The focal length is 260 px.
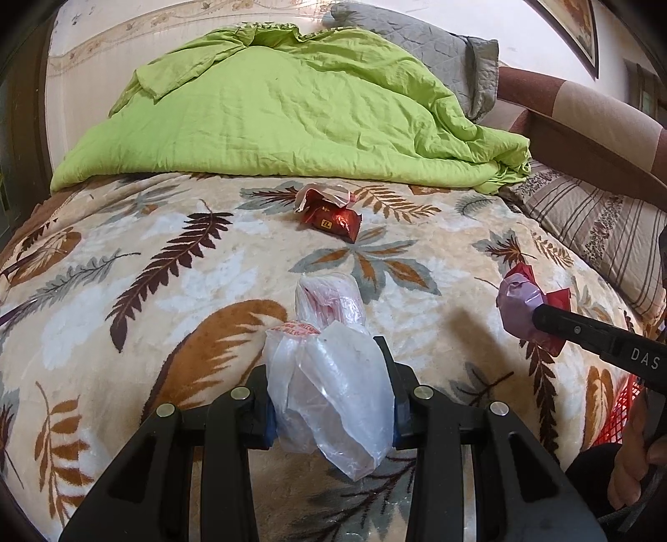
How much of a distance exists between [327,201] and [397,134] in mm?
413

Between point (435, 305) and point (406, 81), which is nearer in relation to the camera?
point (435, 305)

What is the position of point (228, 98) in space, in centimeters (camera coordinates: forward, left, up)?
(40.7, 21.8, 37.6)

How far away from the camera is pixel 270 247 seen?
0.273 m

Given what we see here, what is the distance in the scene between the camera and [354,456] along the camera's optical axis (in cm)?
6.2

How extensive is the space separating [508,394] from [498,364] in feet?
0.100

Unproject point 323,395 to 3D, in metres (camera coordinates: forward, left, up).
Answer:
(0.062, 0.002, -0.031)

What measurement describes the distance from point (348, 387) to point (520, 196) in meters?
0.729

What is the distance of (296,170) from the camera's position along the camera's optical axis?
45.0cm

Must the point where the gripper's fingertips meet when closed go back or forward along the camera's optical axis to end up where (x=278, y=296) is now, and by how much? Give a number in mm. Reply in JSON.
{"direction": "forward", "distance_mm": 87}

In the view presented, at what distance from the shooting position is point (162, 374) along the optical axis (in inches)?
5.23

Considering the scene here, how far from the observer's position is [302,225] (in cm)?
31.7

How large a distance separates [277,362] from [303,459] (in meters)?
0.083

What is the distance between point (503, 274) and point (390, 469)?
295 mm

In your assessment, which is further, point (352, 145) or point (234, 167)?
point (352, 145)

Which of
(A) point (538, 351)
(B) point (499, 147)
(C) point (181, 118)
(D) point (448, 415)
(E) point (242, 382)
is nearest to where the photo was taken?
(D) point (448, 415)

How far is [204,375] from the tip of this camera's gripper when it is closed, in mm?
89

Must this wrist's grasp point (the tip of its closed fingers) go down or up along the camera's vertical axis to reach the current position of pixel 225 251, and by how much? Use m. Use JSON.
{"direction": "up", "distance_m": 0.063}

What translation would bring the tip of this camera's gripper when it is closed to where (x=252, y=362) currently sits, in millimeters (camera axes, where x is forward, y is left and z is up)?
(30, 54, -22)

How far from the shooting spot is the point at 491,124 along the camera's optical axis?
713 mm

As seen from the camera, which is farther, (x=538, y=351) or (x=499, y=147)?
(x=499, y=147)

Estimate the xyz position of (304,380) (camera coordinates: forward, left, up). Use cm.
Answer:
(6.7, 0.8, -2.8)

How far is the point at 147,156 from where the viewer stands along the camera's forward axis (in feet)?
1.190

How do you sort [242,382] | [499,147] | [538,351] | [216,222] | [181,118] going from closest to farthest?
[242,382] → [538,351] → [216,222] → [181,118] → [499,147]

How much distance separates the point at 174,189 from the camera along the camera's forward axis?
1.216ft

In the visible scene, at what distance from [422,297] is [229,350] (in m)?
0.181

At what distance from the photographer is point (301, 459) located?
0.380ft
